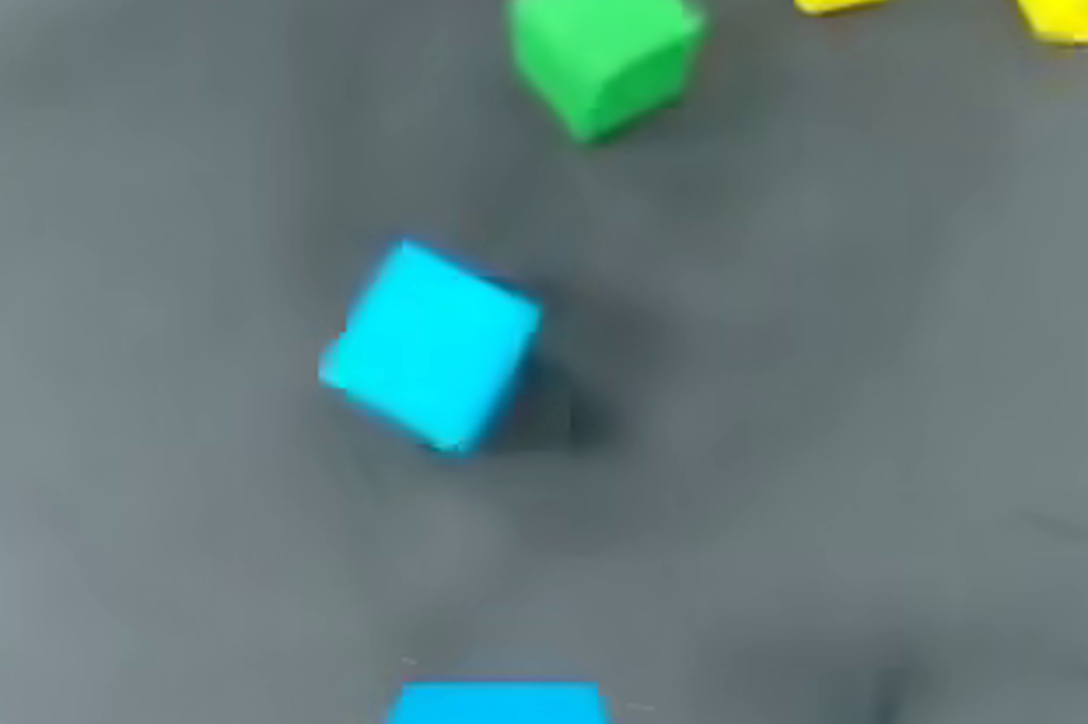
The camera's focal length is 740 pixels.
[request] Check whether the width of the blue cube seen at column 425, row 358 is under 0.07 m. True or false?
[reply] True
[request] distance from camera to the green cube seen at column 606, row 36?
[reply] About 0.136 m from the camera.
